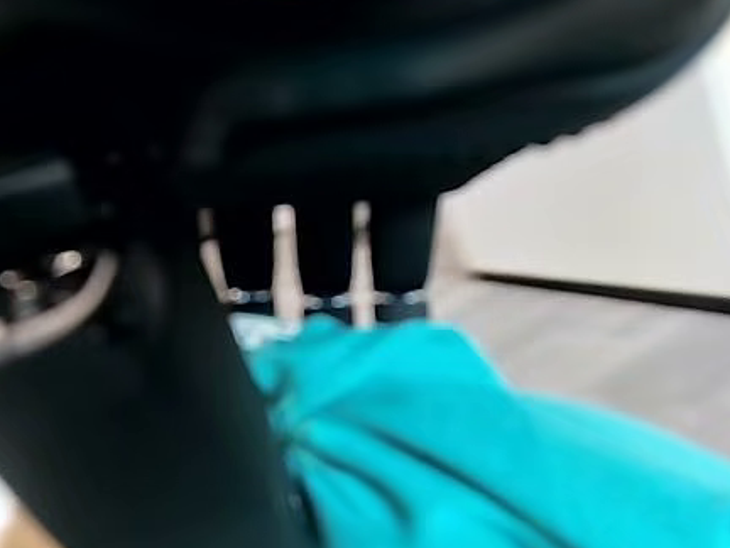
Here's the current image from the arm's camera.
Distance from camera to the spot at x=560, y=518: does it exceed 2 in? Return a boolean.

True

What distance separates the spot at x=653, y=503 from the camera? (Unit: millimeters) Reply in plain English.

The z-distance from the camera to the spot at x=653, y=503 is 88 mm.

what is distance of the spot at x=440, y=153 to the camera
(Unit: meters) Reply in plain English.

The distance from the camera to the spot at x=440, y=153 is 0.065 m.

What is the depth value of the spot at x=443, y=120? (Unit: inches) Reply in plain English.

The z-distance from the camera to the spot at x=443, y=120 is 2.5 in.

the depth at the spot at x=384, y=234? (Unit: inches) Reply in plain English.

In camera coordinates, the spot at x=384, y=234 has a depth of 4.2 in.

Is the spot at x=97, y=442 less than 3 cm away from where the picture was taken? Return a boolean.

False

